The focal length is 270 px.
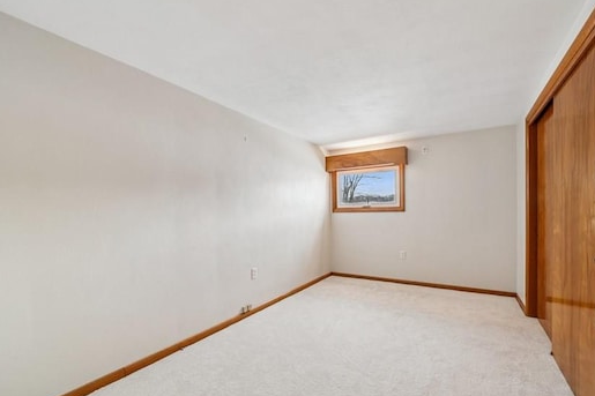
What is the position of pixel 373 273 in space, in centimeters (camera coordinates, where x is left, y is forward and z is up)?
(-123, 411, -119)

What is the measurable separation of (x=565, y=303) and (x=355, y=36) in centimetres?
217

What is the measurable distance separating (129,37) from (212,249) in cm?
172

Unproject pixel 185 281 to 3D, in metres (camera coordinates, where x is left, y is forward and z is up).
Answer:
(0.94, 2.40, -0.72)

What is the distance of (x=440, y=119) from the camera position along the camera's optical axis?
297cm

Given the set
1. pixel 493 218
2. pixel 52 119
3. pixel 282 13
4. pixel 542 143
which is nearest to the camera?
pixel 282 13

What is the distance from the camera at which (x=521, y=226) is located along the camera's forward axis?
2.77 meters

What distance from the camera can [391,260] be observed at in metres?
3.95

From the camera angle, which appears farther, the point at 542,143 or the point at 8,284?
the point at 542,143

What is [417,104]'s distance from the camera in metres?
2.56

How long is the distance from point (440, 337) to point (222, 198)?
2.40 m

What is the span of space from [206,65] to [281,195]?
71.9 inches

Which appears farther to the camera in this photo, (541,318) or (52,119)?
(541,318)

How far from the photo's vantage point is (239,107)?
2857 millimetres

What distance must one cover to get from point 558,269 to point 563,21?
1.57m

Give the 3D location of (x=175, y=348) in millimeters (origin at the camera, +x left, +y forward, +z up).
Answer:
(970, 2266, -1222)

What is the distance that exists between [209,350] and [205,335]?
26 centimetres

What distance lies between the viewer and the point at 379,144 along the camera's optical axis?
4.04 meters

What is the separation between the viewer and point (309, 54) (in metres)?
1.81

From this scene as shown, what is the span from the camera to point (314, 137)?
389 cm

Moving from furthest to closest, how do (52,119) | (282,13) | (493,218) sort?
(493,218) > (52,119) > (282,13)

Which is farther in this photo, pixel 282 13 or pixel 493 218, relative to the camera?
pixel 493 218

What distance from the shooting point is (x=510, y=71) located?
1895 mm
